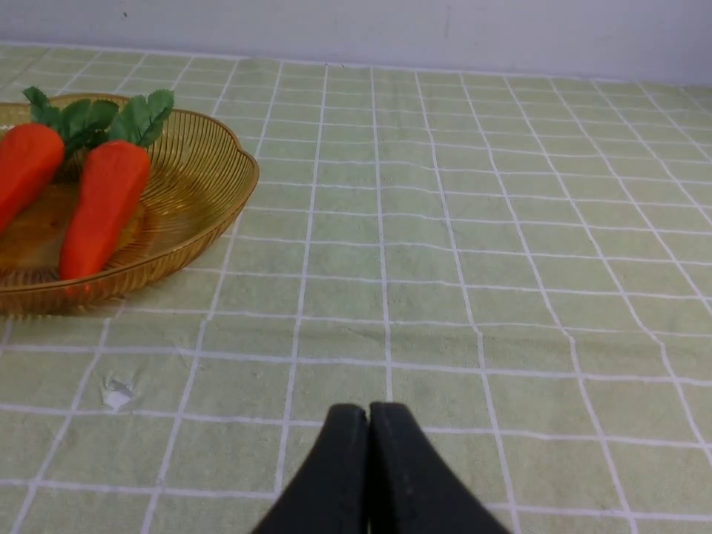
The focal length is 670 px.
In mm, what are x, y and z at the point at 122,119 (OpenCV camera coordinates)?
(-160, -101, 460)

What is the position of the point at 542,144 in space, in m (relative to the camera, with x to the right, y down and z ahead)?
(0.159, -0.104, 0.581)

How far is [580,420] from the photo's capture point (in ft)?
1.030

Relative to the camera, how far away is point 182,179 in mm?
469

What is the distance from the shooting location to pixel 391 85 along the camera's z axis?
686 millimetres

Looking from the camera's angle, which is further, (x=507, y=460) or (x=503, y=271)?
(x=503, y=271)

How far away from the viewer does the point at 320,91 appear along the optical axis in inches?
25.90

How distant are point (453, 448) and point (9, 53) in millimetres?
632

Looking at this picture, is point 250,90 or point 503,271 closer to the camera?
point 503,271

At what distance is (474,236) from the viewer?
0.448 m

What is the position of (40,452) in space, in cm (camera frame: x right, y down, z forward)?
(-13.1, 7.7, 27.8)

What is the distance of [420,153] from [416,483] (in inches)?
19.09

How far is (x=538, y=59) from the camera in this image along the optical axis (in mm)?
734

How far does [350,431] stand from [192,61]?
67.2cm

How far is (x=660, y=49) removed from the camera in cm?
72.5

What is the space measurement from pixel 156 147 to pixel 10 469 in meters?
0.270

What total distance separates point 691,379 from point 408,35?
0.497 m

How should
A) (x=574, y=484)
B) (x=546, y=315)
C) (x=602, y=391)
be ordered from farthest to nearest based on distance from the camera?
(x=546, y=315) > (x=602, y=391) > (x=574, y=484)

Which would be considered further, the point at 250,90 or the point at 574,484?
the point at 250,90

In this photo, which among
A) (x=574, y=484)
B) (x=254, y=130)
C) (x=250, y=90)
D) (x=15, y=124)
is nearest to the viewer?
(x=574, y=484)

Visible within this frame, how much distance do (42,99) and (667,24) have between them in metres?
0.607

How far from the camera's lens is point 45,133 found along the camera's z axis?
42.7cm

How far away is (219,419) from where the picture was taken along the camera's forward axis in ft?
0.983
